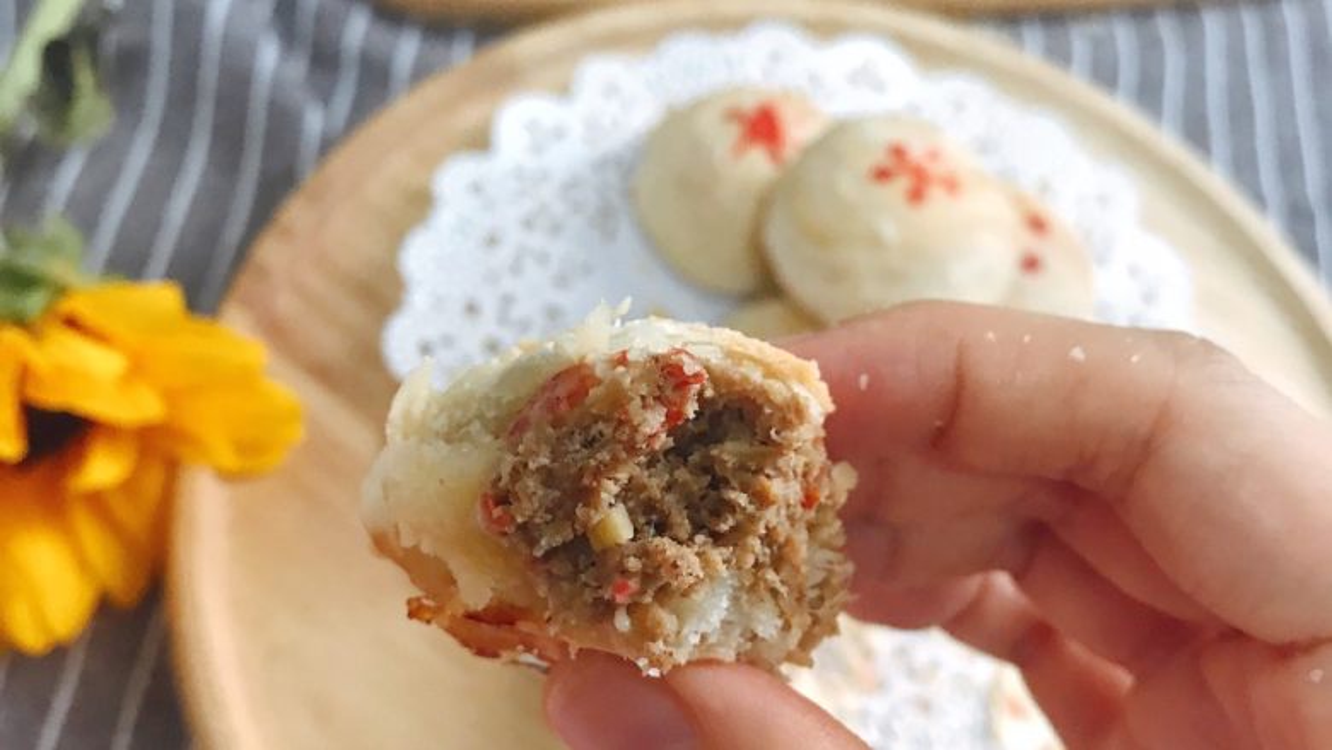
**How broad is the brown filling?**
The brown filling: about 3.2 centimetres.

**Along the viewing direction, how far away is the white pastry crust at <502, 573>?**
24.2 centimetres.

**I'm about to grab the white pastry crust at <502, 573>. How wide is it?**
It measures about 3.9 centimetres.

**Whats the length of the white pastry crust at <502, 573>**
I'd put the white pastry crust at <502, 573> at 5.5 centimetres.

**Looking at this photo, what's the depth of the brown filling?**
The depth is 24.0 centimetres.

**How far is the white paper doily at <595, 241> from where the picture was taken?**
Roughly 35.3 centimetres from the viewpoint.

